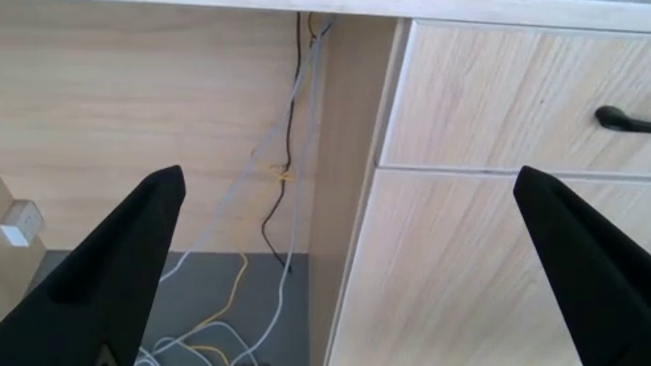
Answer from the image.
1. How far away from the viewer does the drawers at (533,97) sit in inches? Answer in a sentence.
That's 13.3 inches.
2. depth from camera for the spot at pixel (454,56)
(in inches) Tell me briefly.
Estimated at 12.0 inches.
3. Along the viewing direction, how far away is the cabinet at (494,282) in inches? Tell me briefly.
Looks like 20.0 inches.
